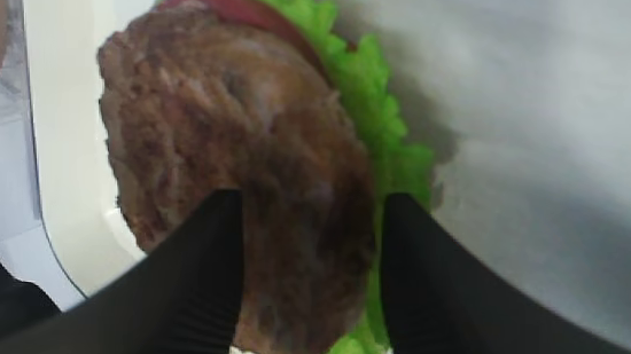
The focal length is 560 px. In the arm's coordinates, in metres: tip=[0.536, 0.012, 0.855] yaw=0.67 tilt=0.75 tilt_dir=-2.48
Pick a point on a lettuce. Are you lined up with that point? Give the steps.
Lettuce: pixel (358, 71)
Going straight down, the gripper lands at: (317, 220)
Offset right in the picture: about -0.004 m
Offset up in the picture: about 0.029 m
Picture right, in the arm's axes = (cos(yaw), sin(yaw)) = (cos(0.67), sin(0.67)) = (0.784, 0.621)
Picture up, in the arm's axes = (-sin(yaw), cos(yaw)) = (-0.621, 0.784)
Move = offset right * picture right + offset up * picture up = -0.004 * (0.784, 0.621) + 0.029 * (-0.621, 0.784) = (-0.021, 0.020) m
Goal = tip + move = (0.536, 0.012) + (-0.021, 0.020) = (0.515, 0.032) m
Distance to move = sqrt((-0.021)^2 + 0.020^2) = 0.029 m
Lined up (within 0.02 m)? 0.029 >= 0.02, so no
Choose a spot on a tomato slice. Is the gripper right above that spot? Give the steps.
Tomato slice: pixel (233, 7)
Going straight down, the gripper lands at: (317, 220)
Offset right in the picture: about -0.031 m
Offset up in the picture: about 0.041 m
Picture right, in the arm's axes = (cos(yaw), sin(yaw)) = (cos(0.67), sin(0.67)) = (0.784, 0.621)
Picture up, in the arm's axes = (-sin(yaw), cos(yaw)) = (-0.621, 0.784)
Move = offset right * picture right + offset up * picture up = -0.031 * (0.784, 0.621) + 0.041 * (-0.621, 0.784) = (-0.050, 0.013) m
Goal = tip + move = (0.536, 0.012) + (-0.050, 0.013) = (0.486, 0.025) m
Distance to move = sqrt((-0.050)^2 + 0.013^2) = 0.052 m
Lined up (within 0.02 m)? 0.052 >= 0.02, so no
